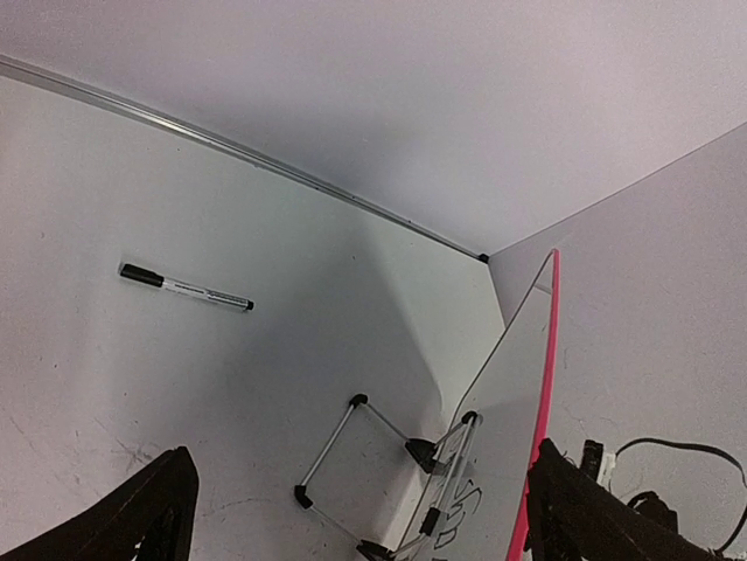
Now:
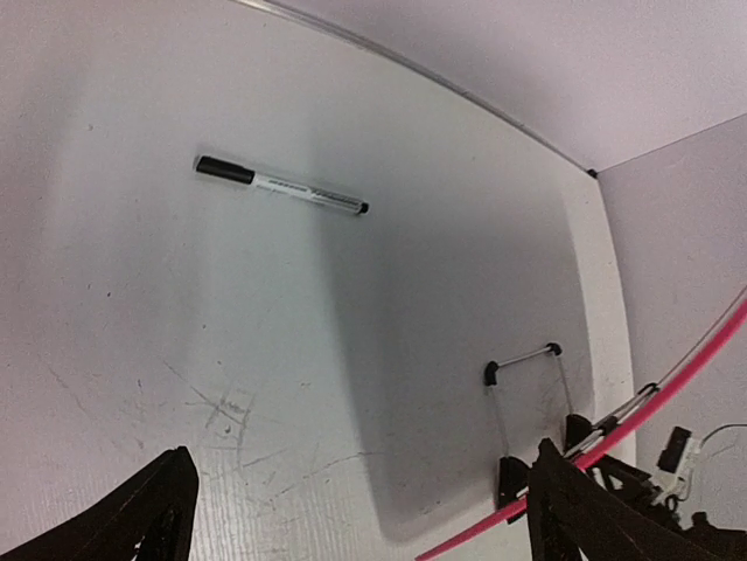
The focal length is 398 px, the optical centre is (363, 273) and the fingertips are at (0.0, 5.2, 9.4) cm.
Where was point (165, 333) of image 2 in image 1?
[96, 397]
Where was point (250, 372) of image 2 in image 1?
[159, 430]
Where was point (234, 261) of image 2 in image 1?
[148, 346]
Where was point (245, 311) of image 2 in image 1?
[156, 384]
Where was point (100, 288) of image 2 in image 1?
[49, 361]
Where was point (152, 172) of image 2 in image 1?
[87, 275]
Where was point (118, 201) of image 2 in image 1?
[62, 297]
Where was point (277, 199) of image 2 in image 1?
[180, 299]
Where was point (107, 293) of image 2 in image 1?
[54, 365]
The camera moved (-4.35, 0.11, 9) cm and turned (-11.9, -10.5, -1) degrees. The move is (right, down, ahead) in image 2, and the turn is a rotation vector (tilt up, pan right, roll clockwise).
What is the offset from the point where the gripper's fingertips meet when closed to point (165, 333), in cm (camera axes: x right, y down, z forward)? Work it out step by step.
Same point in image 1: (96, 397)
Lens distortion: too large to triangulate
Depth by eye ≈ 22.2 cm
Right of the camera ≈ -12.2 cm
Down from the camera ≈ 3.7 cm
Offset = (right, down, depth) - fingertips = (-12.2, 3.7, 22.2) - (0.0, 5.2, 9.4) = (-12.2, -1.5, 12.8) cm
If I closed now, would that point be between the fingertips? no
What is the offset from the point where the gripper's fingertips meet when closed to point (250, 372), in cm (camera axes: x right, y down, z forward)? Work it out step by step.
Same point in image 1: (159, 430)
Lens distortion: too large to triangulate
Depth by eye ≈ 24.9 cm
Right of the camera ≈ -7.4 cm
Down from the camera ≈ 6.5 cm
Offset = (right, down, depth) - fingertips = (-7.4, 6.5, 24.9) - (0.0, 5.2, 9.4) = (-7.4, 1.3, 15.5) cm
If I closed now, would that point be between the fingertips? no
